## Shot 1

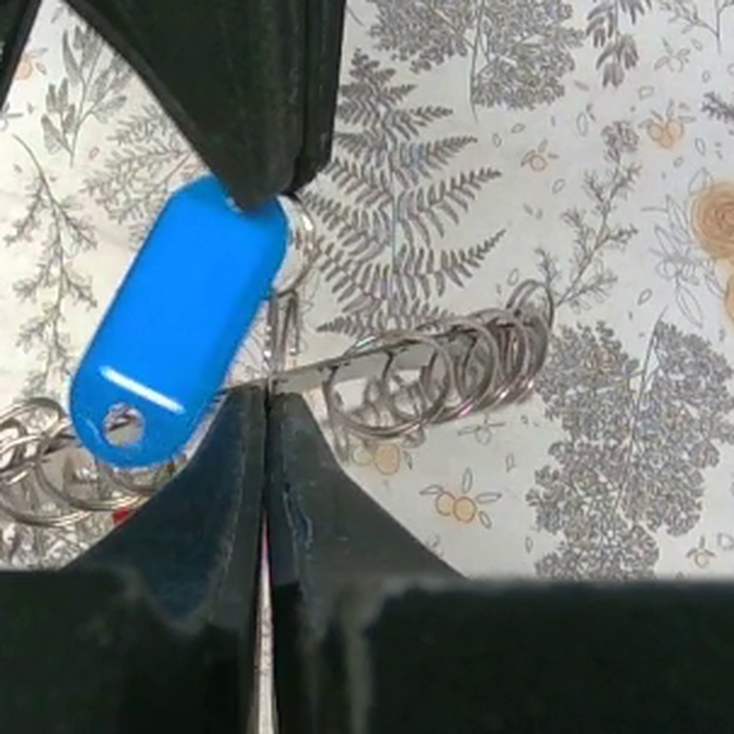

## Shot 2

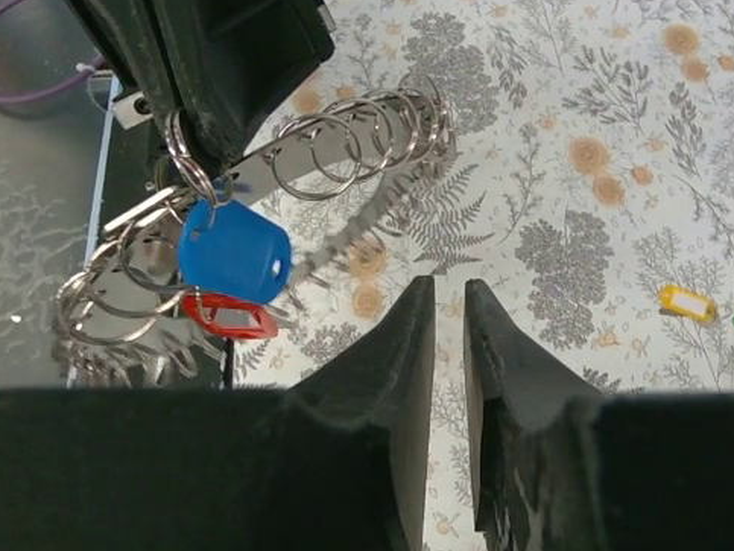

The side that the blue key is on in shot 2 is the left.
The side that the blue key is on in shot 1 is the left.
